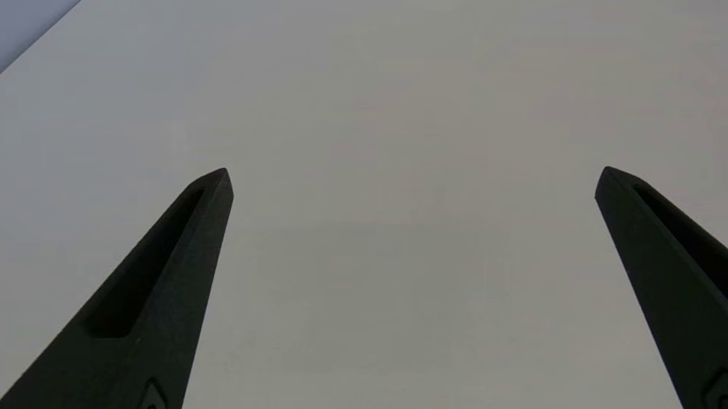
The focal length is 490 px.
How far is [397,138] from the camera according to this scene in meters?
0.302

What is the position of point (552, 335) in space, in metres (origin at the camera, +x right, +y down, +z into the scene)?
(0.077, 0.054, 0.194)

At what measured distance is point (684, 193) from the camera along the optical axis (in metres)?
0.252

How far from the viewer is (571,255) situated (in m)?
0.225

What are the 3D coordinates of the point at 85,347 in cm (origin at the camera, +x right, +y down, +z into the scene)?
(-4.0, 2.1, 7.1)

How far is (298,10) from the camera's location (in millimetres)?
456

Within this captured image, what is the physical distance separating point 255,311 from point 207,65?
0.799 ft

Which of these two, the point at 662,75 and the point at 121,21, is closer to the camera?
the point at 662,75

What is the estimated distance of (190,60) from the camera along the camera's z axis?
391mm

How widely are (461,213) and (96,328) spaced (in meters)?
0.197

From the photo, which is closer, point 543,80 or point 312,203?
point 312,203

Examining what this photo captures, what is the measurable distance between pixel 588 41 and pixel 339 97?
0.711ft

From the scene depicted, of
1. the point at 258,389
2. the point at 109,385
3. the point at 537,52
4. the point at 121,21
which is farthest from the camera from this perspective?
the point at 121,21

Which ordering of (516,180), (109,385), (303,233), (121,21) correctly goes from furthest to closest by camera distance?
(121,21)
(516,180)
(303,233)
(109,385)

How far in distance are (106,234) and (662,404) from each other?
0.857ft

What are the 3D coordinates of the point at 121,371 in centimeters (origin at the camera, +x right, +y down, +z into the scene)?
(-3.3, 2.3, 6.7)

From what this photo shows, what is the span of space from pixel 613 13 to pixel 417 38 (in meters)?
0.185

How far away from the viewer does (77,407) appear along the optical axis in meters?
0.063

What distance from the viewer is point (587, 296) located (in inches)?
8.17

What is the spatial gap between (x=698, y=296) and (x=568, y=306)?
13.2 cm

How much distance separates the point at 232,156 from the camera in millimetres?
297

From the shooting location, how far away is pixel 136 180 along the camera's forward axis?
28.3cm

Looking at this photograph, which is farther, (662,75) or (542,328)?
(662,75)
